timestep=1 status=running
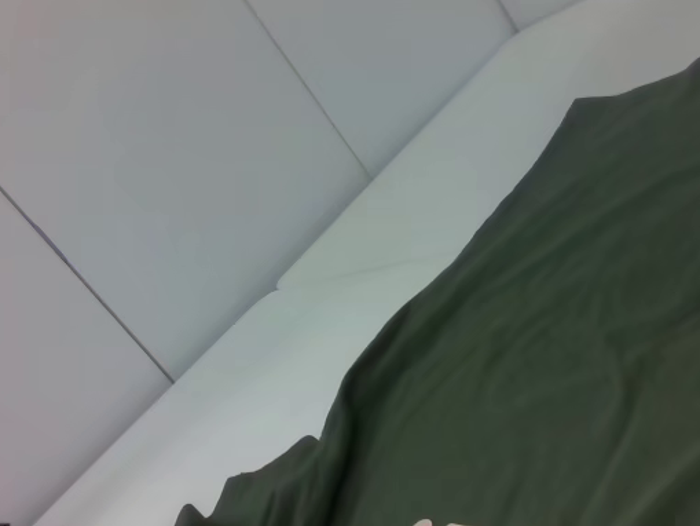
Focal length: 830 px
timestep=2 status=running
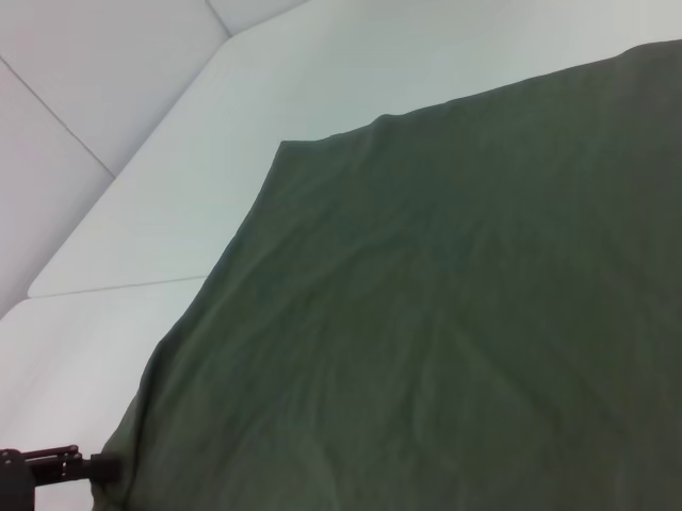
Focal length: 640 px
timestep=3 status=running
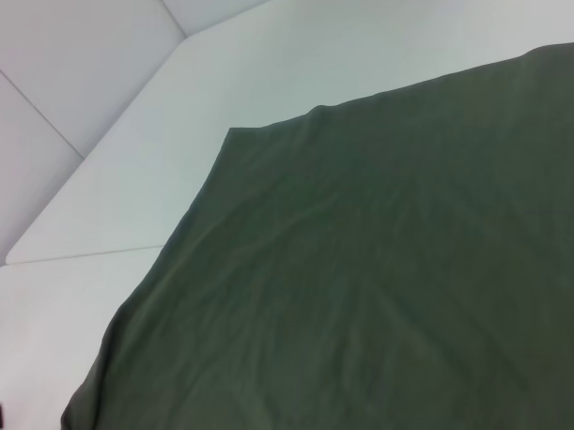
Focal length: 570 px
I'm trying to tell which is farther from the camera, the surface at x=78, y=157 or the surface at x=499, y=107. the surface at x=78, y=157
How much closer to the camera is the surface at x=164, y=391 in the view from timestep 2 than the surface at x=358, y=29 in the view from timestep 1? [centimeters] 60.0 centimetres
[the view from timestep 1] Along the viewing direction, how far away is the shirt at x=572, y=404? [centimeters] 42.1 centimetres
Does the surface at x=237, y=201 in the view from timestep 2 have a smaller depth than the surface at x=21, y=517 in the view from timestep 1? yes
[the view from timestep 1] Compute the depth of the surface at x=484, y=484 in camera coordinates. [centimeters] 41.3 centimetres
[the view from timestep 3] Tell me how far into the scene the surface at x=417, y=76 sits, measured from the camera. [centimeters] 56.6 centimetres
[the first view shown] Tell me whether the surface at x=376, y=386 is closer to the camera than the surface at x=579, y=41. yes
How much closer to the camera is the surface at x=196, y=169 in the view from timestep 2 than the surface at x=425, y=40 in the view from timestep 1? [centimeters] 35.2 centimetres
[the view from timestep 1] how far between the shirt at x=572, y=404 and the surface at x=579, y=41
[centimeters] 68.4 centimetres
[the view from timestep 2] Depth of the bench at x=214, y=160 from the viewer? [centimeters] 79.2 centimetres
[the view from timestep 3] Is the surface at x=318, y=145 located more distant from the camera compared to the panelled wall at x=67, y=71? no
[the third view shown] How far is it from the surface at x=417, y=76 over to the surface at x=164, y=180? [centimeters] 33.6 centimetres
